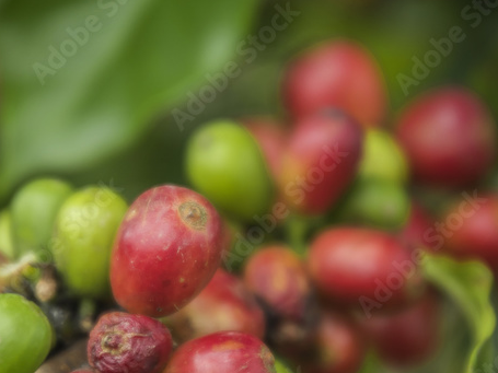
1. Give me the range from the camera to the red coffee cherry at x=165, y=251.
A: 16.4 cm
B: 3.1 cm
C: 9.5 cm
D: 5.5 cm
A
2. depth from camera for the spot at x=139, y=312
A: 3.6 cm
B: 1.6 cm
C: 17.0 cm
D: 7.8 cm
C
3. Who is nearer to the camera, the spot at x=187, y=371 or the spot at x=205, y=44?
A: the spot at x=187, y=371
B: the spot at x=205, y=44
A
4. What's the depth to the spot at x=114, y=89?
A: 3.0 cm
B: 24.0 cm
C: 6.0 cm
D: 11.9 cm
B
